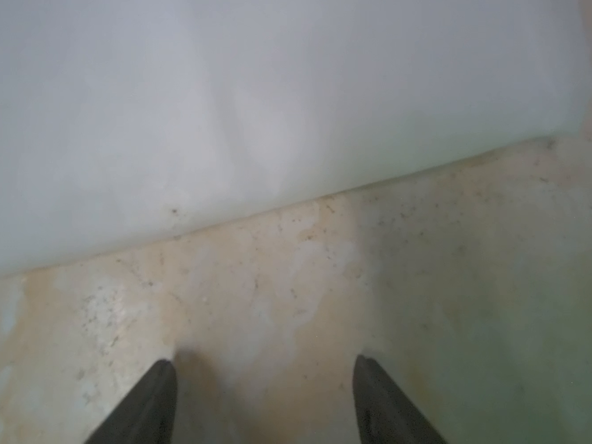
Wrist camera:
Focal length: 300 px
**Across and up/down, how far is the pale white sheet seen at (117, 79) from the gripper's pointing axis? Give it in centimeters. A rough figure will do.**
It's 5 centimeters left and 8 centimeters up in the gripper's frame.

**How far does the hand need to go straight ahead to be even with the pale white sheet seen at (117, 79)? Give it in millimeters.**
Around 43 millimeters to go.

